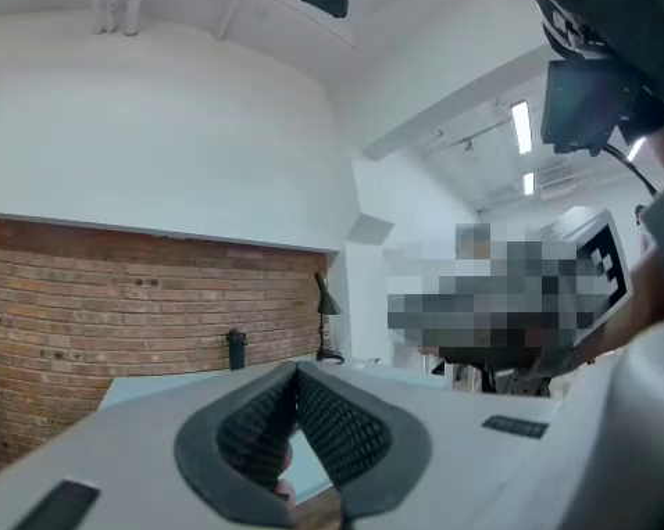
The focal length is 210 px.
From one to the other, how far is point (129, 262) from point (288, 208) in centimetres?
87.4

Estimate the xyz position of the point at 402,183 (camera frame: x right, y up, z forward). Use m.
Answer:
(0.841, 0.938, 2.345)

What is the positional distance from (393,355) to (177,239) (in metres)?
1.904

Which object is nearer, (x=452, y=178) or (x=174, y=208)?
(x=174, y=208)

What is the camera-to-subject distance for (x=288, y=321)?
47.55 inches

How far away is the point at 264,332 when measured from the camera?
1.094 metres

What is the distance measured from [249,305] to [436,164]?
3.857m

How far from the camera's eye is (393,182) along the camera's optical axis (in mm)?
2207

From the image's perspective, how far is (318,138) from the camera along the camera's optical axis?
57.72 inches

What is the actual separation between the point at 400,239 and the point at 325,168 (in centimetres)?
106.2

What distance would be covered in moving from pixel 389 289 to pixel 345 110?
162.5 centimetres

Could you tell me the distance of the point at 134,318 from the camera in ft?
2.173

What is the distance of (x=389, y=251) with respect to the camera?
6.337ft

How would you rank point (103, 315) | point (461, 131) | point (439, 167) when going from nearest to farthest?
point (103, 315), point (461, 131), point (439, 167)

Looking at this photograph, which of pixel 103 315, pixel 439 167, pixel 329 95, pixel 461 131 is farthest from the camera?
pixel 439 167

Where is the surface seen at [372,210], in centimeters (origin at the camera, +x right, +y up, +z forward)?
(28.4, 37.0, 140.3)

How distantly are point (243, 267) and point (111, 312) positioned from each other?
2.253 feet

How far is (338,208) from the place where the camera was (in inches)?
56.59

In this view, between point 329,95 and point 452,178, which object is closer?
point 329,95

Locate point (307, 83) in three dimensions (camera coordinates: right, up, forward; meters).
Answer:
(-0.163, 1.674, 1.543)

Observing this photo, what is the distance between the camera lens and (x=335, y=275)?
1.423 m

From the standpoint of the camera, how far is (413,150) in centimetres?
290.2

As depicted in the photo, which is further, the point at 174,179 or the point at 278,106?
the point at 278,106
